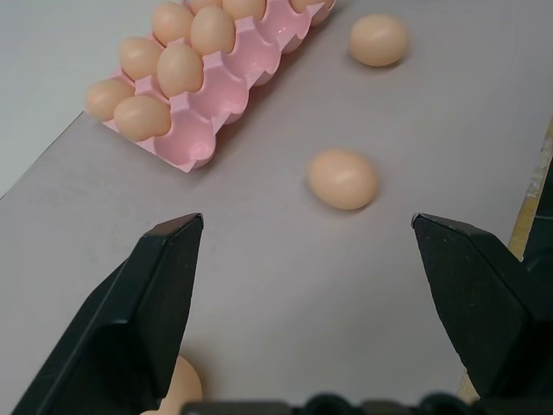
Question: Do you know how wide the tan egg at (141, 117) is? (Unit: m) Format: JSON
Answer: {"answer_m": 0.043}

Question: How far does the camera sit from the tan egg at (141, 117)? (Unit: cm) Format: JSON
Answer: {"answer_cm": 26.4}

